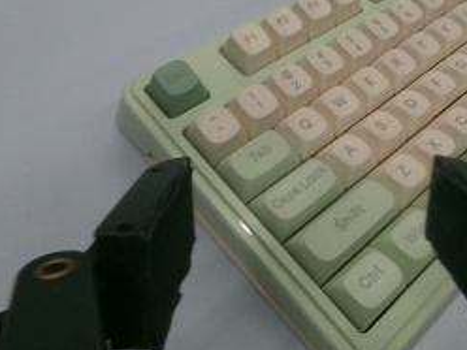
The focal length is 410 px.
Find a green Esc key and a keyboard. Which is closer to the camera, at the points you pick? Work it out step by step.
Green Esc key: pixel (177, 91), depth ≈ 15.6 cm
Keyboard: pixel (466, 53), depth ≈ 18.9 cm
Depths: 15.6 < 18.9
Answer: green Esc key
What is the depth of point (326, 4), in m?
0.19
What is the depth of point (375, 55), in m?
0.19
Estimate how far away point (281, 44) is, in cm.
17.9
